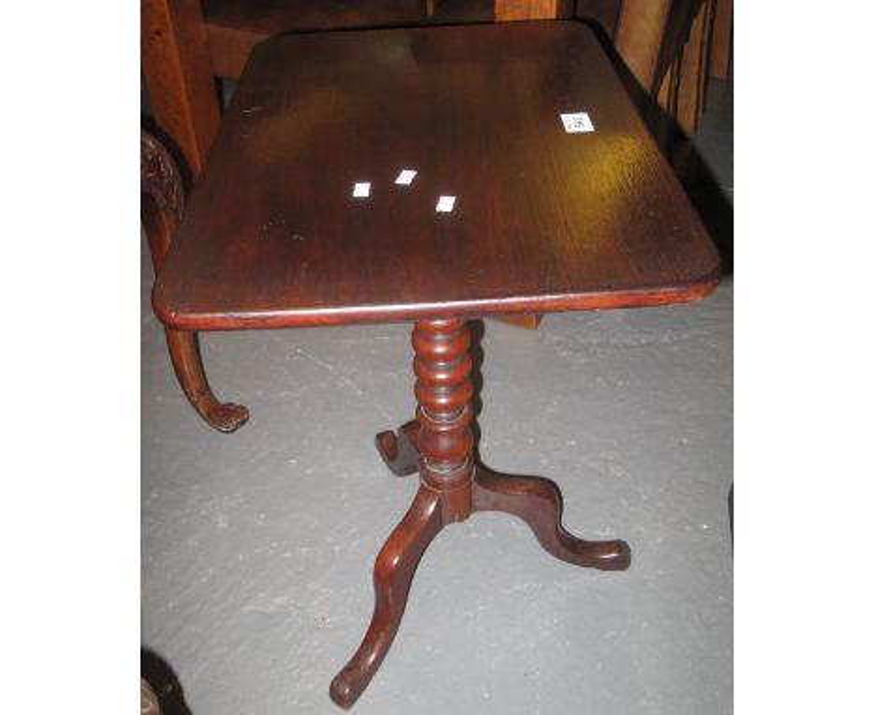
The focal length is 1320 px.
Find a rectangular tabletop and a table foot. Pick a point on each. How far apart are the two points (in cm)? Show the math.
Rectangular tabletop: pixel (457, 150), depth ≈ 136.2 cm
Table foot: pixel (545, 519), depth ≈ 162.6 cm
Difference in the image plane ≈ 42.7 cm
Depth difference = 162.6 − 136.2 = 26.4 cm
Distance = √(difference in the image plane² + depth difference²) = √(42.7² + 26.4²) = 50.2 cm
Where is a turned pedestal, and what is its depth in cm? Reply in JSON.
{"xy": [452, 493], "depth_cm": 156.6}
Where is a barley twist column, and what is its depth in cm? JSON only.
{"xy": [444, 412], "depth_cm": 148.4}
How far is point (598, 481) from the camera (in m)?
1.788
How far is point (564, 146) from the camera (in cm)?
136.1
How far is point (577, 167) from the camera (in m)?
1.328
